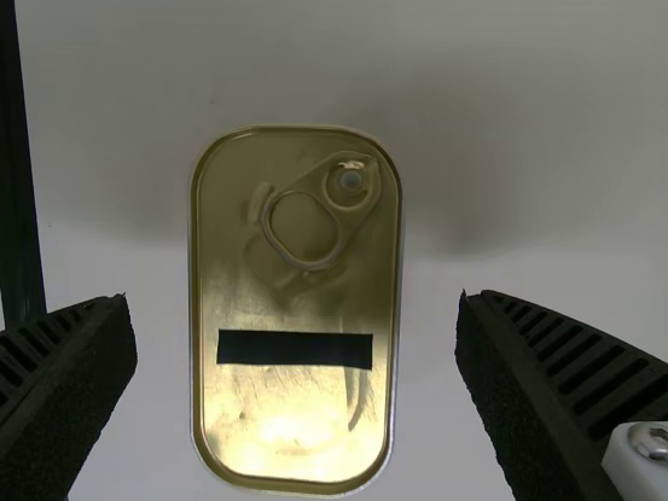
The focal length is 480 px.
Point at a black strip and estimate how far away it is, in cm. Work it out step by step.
Location: (240, 347)
Edge pixels: (219, 345), (371, 351)
Span in pixels = √((371 − 219)² + (351 − 345)²) = 152 px
True span ≈ 4.2 cm
Distance from the camera = focal length × true span / span in pixels = 480 × 4.2 / 152 = 13.3 cm
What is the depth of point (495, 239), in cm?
16.6
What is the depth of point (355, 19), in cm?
15.8
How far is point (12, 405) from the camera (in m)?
0.075
